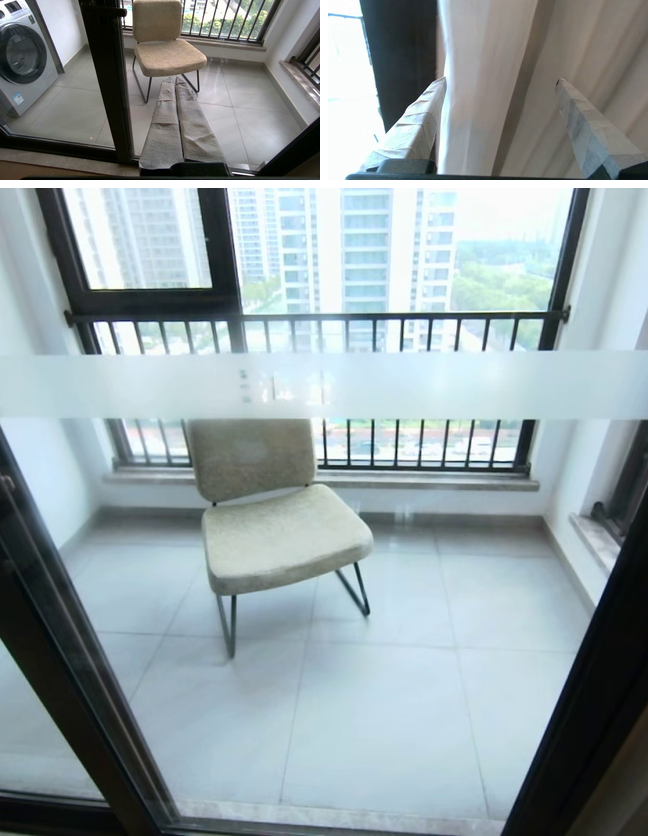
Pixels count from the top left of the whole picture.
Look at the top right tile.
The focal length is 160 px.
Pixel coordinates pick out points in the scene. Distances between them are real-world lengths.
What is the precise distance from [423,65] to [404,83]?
0.202 feet

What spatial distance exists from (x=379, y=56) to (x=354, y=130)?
129.7 cm

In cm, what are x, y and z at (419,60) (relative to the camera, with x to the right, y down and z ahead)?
(-15.7, -7.1, 35.8)

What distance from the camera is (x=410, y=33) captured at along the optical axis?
1.077ft

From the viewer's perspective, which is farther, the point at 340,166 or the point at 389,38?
the point at 340,166

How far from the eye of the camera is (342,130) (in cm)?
124.0

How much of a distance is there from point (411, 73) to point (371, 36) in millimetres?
100

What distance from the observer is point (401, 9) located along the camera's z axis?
11.90 inches

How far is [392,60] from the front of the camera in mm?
339

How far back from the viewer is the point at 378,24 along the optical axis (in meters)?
0.299

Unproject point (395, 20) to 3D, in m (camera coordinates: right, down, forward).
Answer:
(-0.181, -0.138, 0.308)

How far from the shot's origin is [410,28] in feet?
1.059

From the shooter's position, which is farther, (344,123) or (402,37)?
(344,123)

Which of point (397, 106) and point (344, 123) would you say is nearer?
point (397, 106)

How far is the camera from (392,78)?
35.6cm

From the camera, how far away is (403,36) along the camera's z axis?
32.6 cm

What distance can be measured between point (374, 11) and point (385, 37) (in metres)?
0.047
